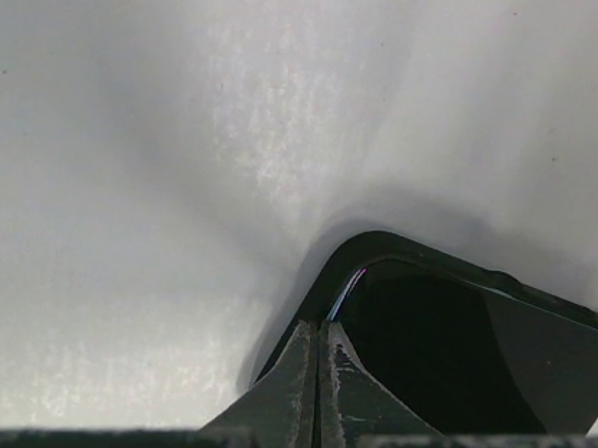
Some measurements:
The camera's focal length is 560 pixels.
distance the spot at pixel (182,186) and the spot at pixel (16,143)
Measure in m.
0.034 m.
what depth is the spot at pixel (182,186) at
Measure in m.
0.132 m.
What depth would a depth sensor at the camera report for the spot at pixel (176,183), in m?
0.132 m.
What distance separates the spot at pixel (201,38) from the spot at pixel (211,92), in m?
0.011 m.
